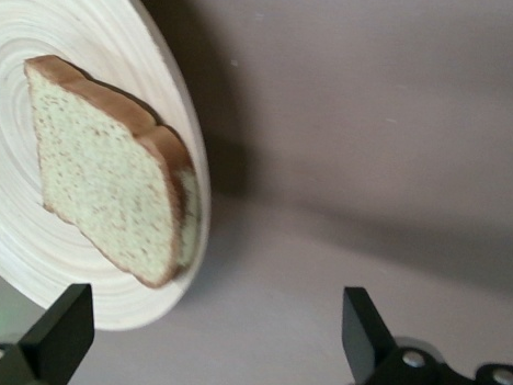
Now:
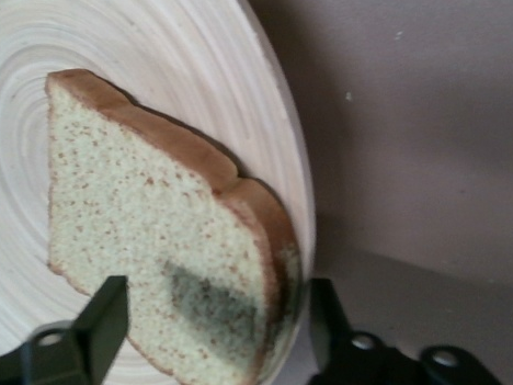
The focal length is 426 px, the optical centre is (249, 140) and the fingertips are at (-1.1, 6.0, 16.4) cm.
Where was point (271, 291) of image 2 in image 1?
[173, 198]
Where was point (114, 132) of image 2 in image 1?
[71, 100]
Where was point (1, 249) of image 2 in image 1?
[10, 199]
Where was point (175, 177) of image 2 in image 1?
[110, 127]
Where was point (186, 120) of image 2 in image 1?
[124, 87]
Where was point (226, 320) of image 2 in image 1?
[152, 223]
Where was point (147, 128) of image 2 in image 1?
[92, 95]
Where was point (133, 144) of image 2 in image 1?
[84, 107]
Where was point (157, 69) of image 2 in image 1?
[99, 52]
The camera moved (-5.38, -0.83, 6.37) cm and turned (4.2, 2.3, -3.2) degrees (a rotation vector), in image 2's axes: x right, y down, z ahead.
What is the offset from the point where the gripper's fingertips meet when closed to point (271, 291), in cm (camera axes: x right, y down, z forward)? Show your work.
Same point in image 1: (173, 198)
Lens distortion: small
With the camera's turn undone = (173, 198) rotated by (-4.2, -2.3, 3.2) degrees = (150, 226)
Disparity in x = 150 - 271 = -121 px
Pixels from centre = 150 - 249 = -99 px
Depth = (focal length · move right - pixels from centre · move ahead) / disparity = (426 · (-5.38) - (-99) · 6.37) / (-121) = (-2291.88 - (-630.63)) / (-121) = -1661.25 / (-121) = 13.7 cm
Right of the camera = (x - centre x) · depth / focal length = (271 - 249) · 13.7 / 426 = 0.7 cm
Down from the camera = (y - centre y) · depth / focal length = (291 - 140) · 13.7 / 426 = 4.9 cm
Offset = (right, down, depth) - fingertips = (0.7, 4.9, 13.7) - (-1.1, 6.0, 16.4) = (1.8, -1.1, -2.7) cm
Would the fingertips close on that exact spot? maybe
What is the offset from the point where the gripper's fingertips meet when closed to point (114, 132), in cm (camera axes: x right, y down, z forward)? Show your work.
Same point in image 1: (71, 100)
Lens distortion: small
With the camera's turn undone = (71, 100) rotated by (-4.2, -2.3, 3.2) degrees = (53, 120)
Disparity in x = 53 - 114 = -61 px
Pixels from centre = 53 - 249 = -196 px
Depth = (focal length · move right - pixels from centre · move ahead) / disparity = (426 · (-5.38) - (-196) · 6.37) / (-61) = (-2291.88 - (-1248.52)) / (-61) = -1043.36 / (-61) = 17.1 cm
Right of the camera = (x - centre x) · depth / focal length = (114 - 249) · 17.1 / 426 = -5.4 cm
Down from the camera = (y - centre y) · depth / focal length = (132 - 140) · 17.1 / 426 = -0.3 cm
Offset = (right, down, depth) - fingertips = (-5.4, -0.3, 17.1) - (-1.1, 6.0, 16.4) = (-4.3, -6.3, 0.7) cm
Would the fingertips close on that exact spot? no
